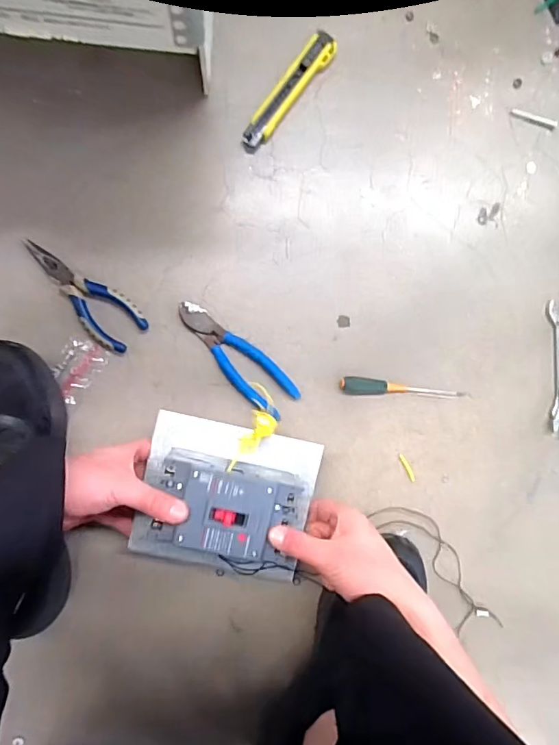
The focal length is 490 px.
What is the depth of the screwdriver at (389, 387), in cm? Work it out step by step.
Edges: (341, 391), (465, 394)
Actual size across the view ≈ 14.6 cm
Size in pixels = √((465 - 341)² + (394 - 391)²) = 124 px
Depth = focal length · actual size / size in pixels = 490 · 14.6 / 124 = 57.7 cm
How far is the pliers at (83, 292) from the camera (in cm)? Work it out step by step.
Edges: (24, 244), (126, 347)
Actual size across the view ≈ 16.0 cm
Size in pixels = √((126 - 24)² + (347 - 244)²) = 145 px
Depth = focal length · actual size / size in pixels = 490 · 16.0 / 145 = 54.1 cm
